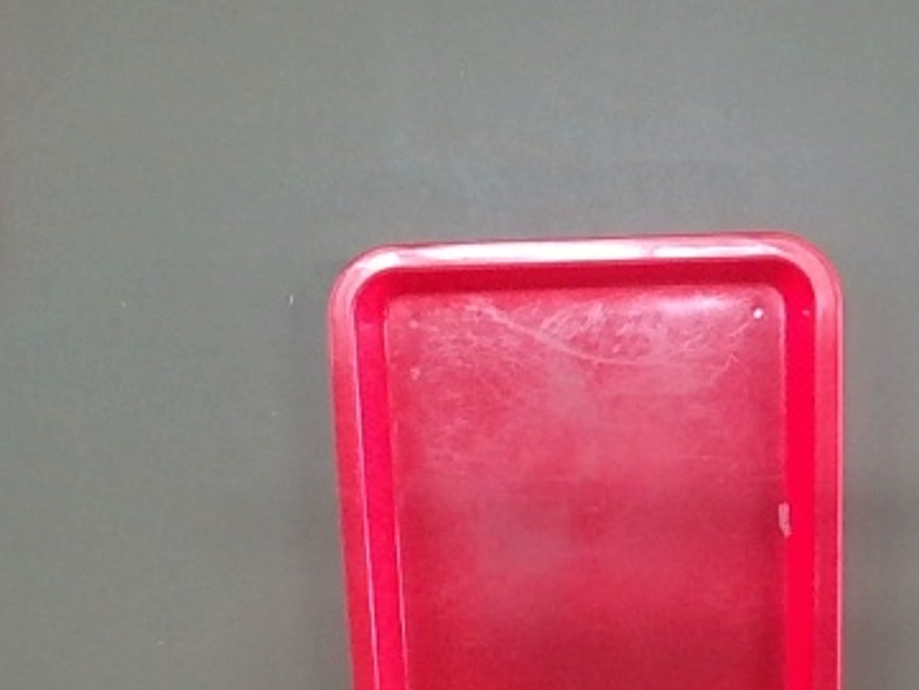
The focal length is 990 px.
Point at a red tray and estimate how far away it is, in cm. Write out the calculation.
Location: (589, 429)
Edge pixels: (348, 550), (839, 537)
Size in pixels = √((839 − 348)² + (550 − 537)²) = 491 px
Real size ≈ 26.7 cm
Depth = focal length × real size ÷ size in pixels = 990 × 26.7 ÷ 491 = 53.8 cm
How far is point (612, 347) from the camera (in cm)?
54.1
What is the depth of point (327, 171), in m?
0.53
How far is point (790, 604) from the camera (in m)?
0.56
